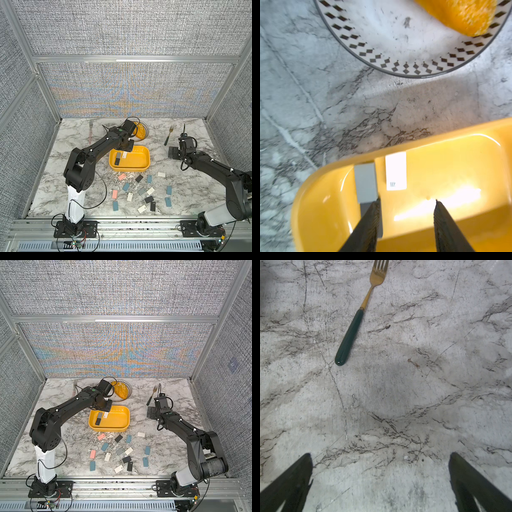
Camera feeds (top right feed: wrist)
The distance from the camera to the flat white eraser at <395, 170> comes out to 16.6 cm.
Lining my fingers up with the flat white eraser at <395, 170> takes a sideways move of 1.0 cm left.
